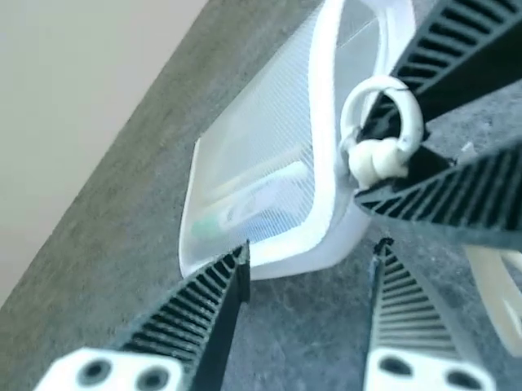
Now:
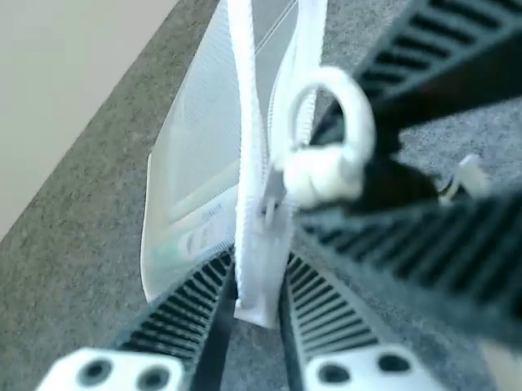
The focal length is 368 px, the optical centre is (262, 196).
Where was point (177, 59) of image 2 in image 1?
[206, 56]
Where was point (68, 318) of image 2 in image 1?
[114, 296]
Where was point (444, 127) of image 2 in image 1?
hidden
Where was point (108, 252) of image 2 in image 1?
[148, 235]
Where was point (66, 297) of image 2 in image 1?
[111, 278]
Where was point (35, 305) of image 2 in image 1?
[83, 287]
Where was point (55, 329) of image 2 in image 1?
[101, 308]
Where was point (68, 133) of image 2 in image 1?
[109, 131]
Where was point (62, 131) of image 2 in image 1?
[103, 130]
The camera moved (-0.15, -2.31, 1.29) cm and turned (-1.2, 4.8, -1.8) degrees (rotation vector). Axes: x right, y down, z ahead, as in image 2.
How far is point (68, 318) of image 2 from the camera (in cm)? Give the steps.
In image 1: (114, 296)
Lens distortion: small
With the camera's turn undone = (114, 296) rotated by (1.2, -4.8, 1.8) degrees = (75, 286)
Parallax in y = 286 - 318 = -32 px
Pixels from centre = 286 - 196 = 90 px
Depth = (focal length * move down - pixels from centre * move ahead) / parallax = (368 * (-2.31) - 90 * 1.29) / (-32) = (-850.08 - 116.1) / (-32) = -966.18 / (-32) = 30.2 cm
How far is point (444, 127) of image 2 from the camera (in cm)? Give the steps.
In image 1: hidden, so can't triangulate
Depth by eye: about 21.3 cm
